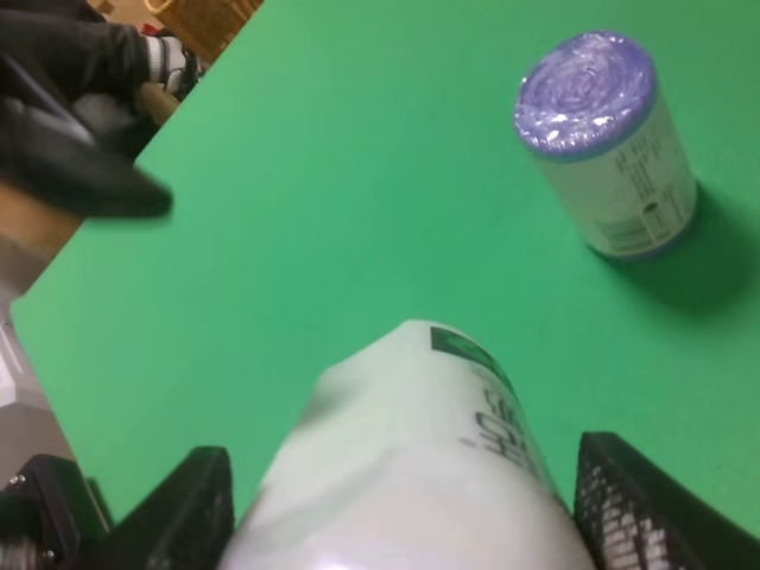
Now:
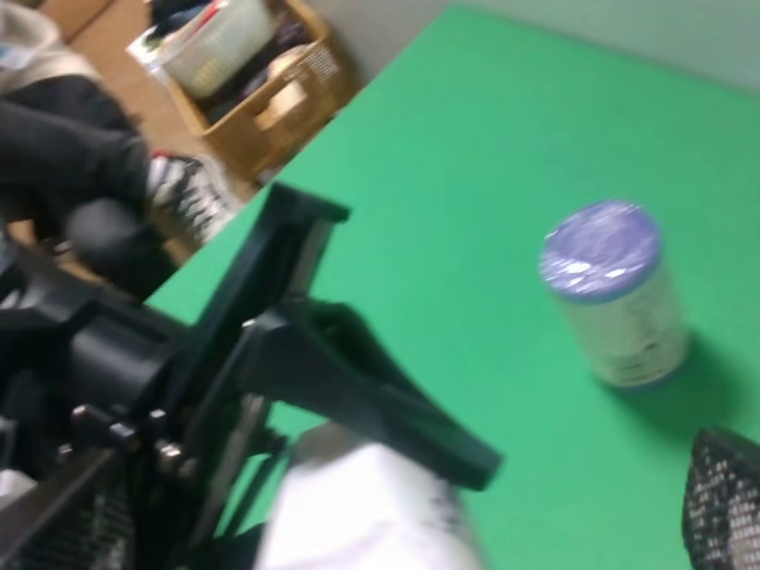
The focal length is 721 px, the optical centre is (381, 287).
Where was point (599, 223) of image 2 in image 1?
[580, 61]
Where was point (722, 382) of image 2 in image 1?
[734, 243]
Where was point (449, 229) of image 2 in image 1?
[420, 92]
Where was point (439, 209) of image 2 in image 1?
[409, 69]
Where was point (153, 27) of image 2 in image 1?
out of view
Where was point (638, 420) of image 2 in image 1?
[637, 294]
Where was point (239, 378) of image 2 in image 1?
moved
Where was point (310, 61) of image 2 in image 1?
out of view
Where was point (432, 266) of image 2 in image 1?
[403, 136]
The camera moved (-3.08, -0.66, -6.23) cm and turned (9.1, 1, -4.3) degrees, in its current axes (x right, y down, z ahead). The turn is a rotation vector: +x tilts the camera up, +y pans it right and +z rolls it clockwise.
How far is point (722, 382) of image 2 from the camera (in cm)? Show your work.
In image 1: (734, 243)
Lens distortion: small
With the camera's turn undone = (734, 243) rotated by (-9.1, -1, 4.3) degrees = (719, 384)
Disparity in x = 719 - 722 = -3 px, too small to triangulate
Estimated depth ≈ 44.6 cm
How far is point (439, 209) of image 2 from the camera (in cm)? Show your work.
In image 1: (409, 69)
Lens distortion: small
With the camera's turn undone = (409, 69) rotated by (-9.1, -1, 4.3) degrees = (407, 191)
Disparity in x = 407 - 439 = -32 px
Pixels from centre = 407 - 381 = 26 px
Depth = (focal length * move right - pixels from centre * move ahead) / disparity = (721 * (-3.08) - 26 * (-6.23)) / (-32) = (-2220.68 - (-161.98)) / (-32) = -2058.7 / (-32) = 64.3 cm
